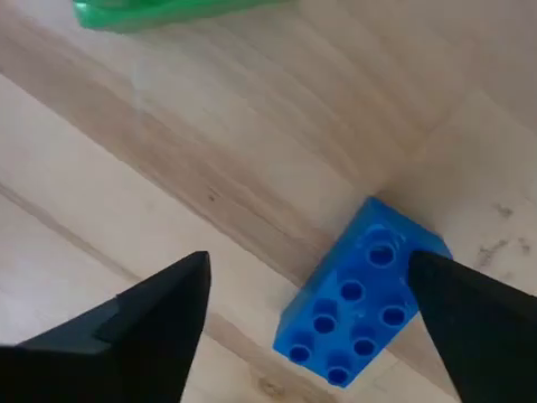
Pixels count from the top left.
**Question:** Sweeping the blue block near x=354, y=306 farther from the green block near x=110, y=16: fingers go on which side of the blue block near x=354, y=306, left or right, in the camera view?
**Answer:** Left.

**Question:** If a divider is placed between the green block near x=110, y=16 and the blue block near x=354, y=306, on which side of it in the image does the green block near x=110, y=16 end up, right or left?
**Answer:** Left.

